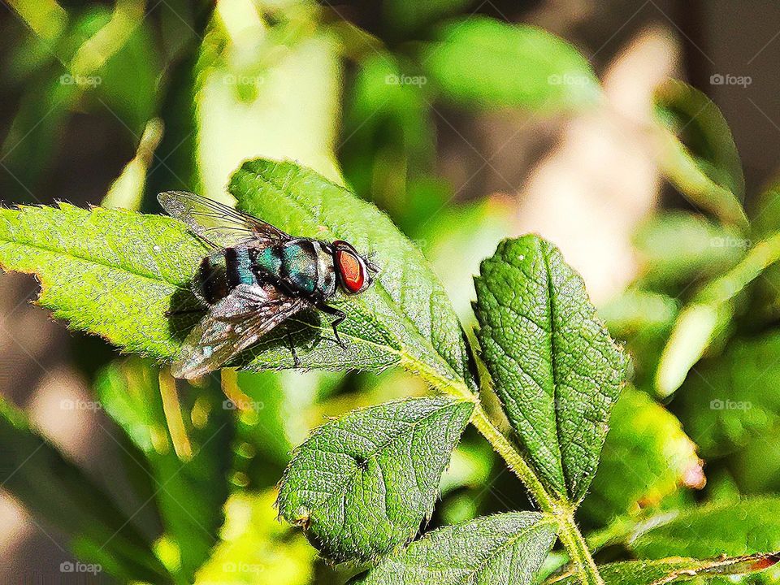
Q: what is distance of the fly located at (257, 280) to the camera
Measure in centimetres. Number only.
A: 5.8
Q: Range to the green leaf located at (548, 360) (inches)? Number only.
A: 2.1
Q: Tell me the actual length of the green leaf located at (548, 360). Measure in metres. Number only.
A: 0.013
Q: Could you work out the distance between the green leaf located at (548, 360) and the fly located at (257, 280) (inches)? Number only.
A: 0.6
